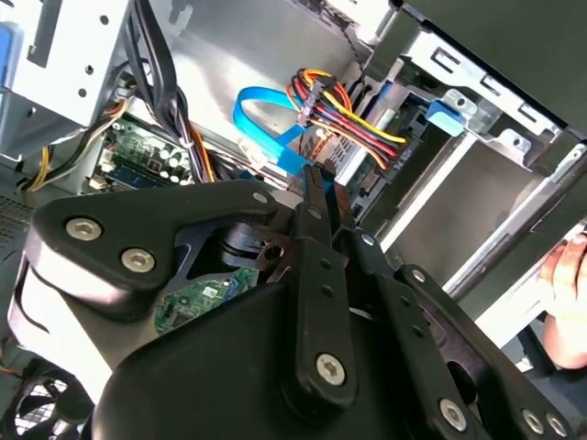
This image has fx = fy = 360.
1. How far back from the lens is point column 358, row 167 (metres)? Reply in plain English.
From the lens, point column 358, row 167 is about 0.185 m away.
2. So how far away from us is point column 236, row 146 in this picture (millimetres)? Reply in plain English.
In camera coordinates, point column 236, row 146 has a depth of 326 mm.
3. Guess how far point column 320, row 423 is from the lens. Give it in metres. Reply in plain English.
Point column 320, row 423 has a depth from the camera of 0.063 m.
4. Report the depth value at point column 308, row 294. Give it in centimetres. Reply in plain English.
The camera sees point column 308, row 294 at a depth of 8.2 cm.
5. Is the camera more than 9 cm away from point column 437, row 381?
no
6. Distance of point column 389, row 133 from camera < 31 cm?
yes
